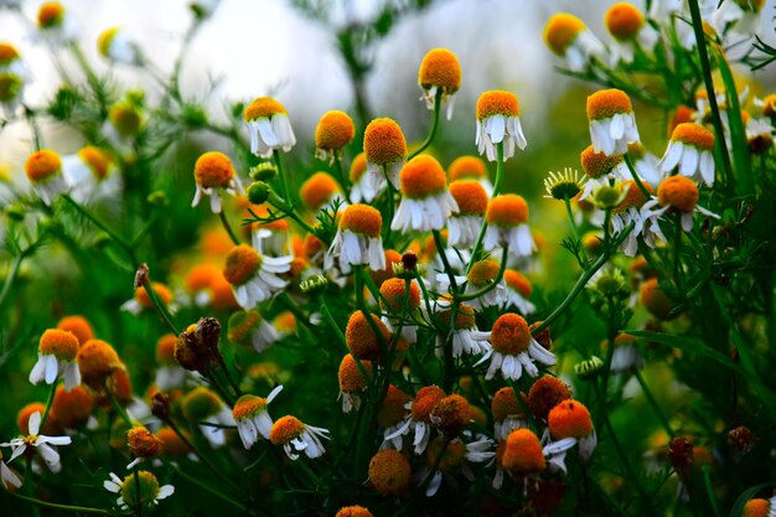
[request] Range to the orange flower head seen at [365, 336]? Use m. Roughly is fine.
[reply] around 0.30 meters
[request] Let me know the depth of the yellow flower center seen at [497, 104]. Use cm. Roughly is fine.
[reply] around 32 centimeters
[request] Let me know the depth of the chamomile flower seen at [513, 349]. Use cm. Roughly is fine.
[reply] around 30 centimeters
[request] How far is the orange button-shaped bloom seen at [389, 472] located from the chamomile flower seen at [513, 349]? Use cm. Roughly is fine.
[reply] around 4 centimeters
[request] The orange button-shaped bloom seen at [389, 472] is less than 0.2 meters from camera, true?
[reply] no
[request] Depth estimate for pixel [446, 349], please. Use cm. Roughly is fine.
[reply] around 31 centimeters
